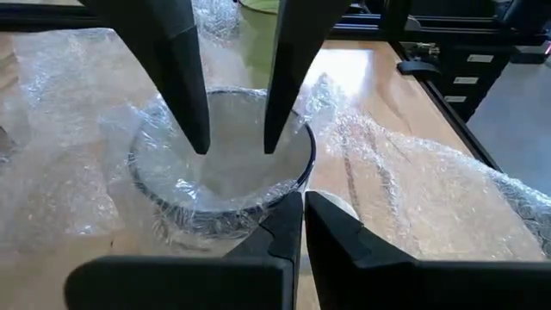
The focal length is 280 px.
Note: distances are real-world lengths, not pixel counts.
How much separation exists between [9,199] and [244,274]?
0.304m

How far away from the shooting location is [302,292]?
190mm

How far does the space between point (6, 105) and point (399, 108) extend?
0.477 m

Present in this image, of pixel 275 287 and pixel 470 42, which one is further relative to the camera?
pixel 470 42

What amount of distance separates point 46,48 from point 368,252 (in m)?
0.575

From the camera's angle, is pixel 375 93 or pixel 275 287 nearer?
pixel 275 287

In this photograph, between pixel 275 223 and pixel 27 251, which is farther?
pixel 27 251

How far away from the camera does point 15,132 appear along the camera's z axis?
29.7 centimetres

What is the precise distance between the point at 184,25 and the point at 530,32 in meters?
0.678

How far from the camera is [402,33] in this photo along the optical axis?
0.501 metres

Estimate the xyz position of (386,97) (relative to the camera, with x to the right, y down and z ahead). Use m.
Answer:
(0.143, -0.079, 0.367)

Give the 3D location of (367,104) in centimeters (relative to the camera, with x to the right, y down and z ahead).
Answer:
(11.4, -6.8, 35.5)

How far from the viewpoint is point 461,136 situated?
1.027ft

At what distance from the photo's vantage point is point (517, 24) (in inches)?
20.40

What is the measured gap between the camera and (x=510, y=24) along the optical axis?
524mm

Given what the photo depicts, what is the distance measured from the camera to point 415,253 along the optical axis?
210 mm

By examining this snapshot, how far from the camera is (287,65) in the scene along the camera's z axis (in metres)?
0.109
